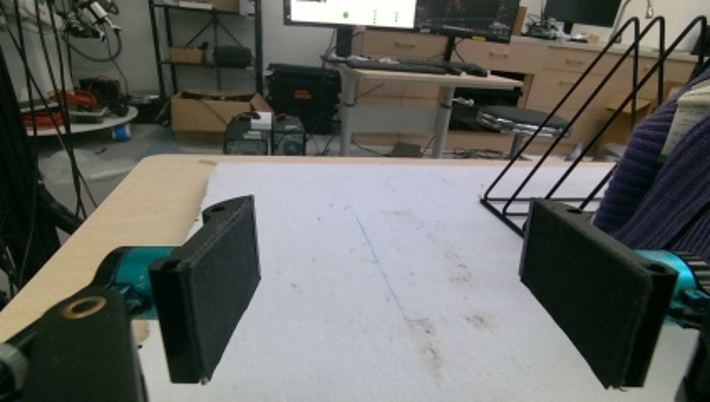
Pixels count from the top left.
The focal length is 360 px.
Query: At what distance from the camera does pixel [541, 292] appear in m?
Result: ~0.1 meters
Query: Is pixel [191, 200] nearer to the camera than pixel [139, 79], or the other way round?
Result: pixel [191, 200]
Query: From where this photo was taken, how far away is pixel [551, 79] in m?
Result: ~2.7 meters
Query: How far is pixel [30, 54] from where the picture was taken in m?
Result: ~2.1 meters
